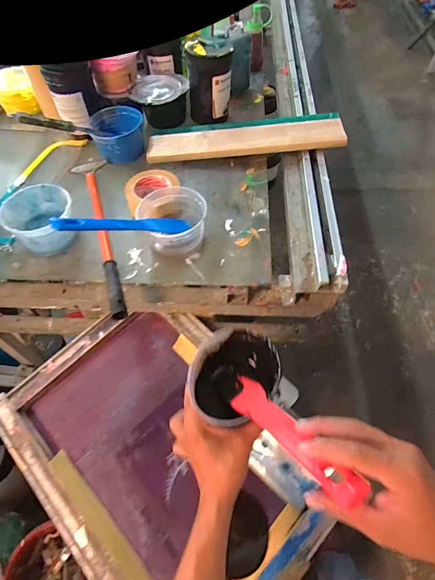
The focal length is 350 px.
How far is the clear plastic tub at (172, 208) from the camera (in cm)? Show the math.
Opposite edges: (134, 216), (206, 216)
Actual span ≈ 14.0 cm
Apparent span = 206 - 134 = 72 px
Distance from the camera = focal length * actual span / apparent span = 350 * 14.0 / 72 = 68.1 cm
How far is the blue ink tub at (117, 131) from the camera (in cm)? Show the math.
Opposite edges: (117, 105), (117, 165)
Actual span ≈ 14.2 cm
Apparent span = 165 - 105 = 60 px
Distance from the camera = focal length * actual span / apparent span = 350 * 14.2 / 60 = 82.8 cm
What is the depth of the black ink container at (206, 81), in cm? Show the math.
Opposite edges: (209, 38), (208, 124)
Actual span ≈ 21.4 cm
Apparent span = sqrt((209 - 208)^2 + (124 - 38)^2) = 86 px
Distance from the camera = focal length * actual span / apparent span = 350 * 21.4 / 86 = 87.1 cm
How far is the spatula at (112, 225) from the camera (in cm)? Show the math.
Opposite edges: (51, 225), (191, 226)
Actual span ≈ 24.1 cm
Apparent span = sqrt((191 - 51)^2 + (226 - 225)^2) = 140 px
Distance from the camera = focal length * actual span / apparent span = 350 * 24.1 / 140 = 60.2 cm
